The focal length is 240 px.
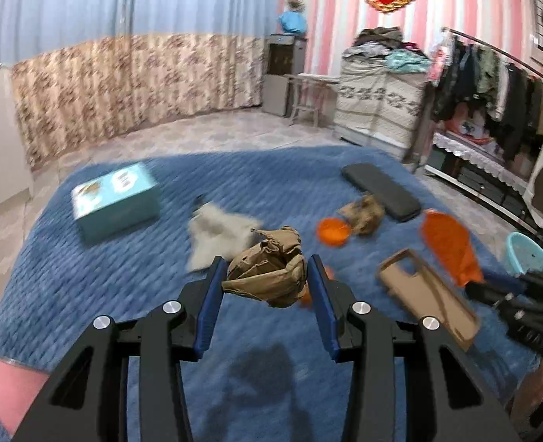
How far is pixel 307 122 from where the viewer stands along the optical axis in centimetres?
254.8

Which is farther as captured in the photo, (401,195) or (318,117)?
(318,117)

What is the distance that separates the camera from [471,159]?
4.779 feet

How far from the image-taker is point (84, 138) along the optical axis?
1.565 metres

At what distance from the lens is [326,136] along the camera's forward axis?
2.231m

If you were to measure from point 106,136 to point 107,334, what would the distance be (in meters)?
2.352

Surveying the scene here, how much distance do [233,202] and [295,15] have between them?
9.476ft

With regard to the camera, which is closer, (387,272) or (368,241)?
(387,272)

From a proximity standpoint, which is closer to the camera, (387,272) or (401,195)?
(387,272)

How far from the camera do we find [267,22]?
2215 mm

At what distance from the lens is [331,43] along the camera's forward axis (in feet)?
6.942

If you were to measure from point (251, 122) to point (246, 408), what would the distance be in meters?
2.527

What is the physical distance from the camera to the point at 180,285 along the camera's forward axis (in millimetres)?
217

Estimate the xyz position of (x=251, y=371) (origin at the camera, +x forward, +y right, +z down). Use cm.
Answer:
(16.2, -1.4, 11.8)

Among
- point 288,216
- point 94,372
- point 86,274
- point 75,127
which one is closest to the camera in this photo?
point 94,372

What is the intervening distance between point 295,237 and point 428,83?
208.1 cm

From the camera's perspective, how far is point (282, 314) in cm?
20.6

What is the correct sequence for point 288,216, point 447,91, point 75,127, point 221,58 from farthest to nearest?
1. point 221,58
2. point 75,127
3. point 447,91
4. point 288,216

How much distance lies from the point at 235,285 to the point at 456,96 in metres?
2.146

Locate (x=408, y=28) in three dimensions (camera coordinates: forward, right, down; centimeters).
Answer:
(150.1, 137.9, -184.7)

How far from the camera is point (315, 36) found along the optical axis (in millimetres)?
2185

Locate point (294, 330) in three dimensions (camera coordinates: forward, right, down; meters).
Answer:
(0.195, 0.020, 0.096)

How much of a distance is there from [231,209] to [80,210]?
196mm
